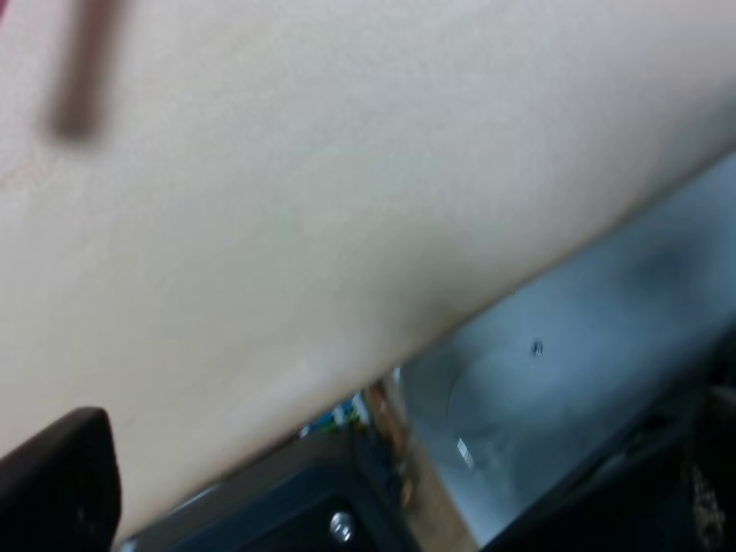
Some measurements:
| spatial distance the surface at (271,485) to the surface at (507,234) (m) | 0.144 |
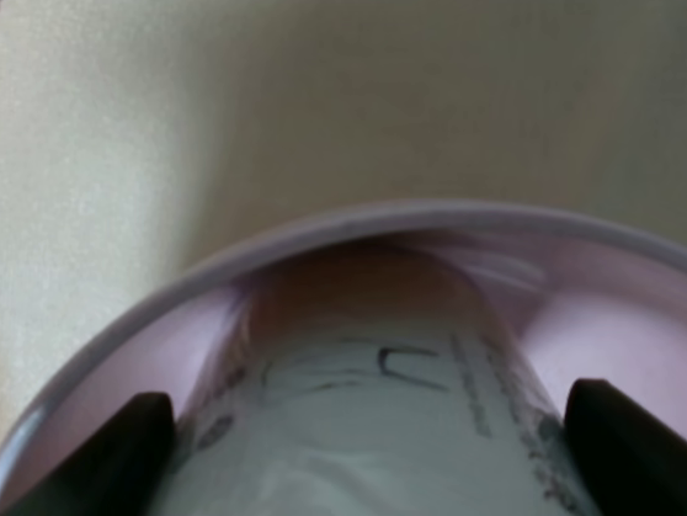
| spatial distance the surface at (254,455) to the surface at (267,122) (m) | 0.080 |
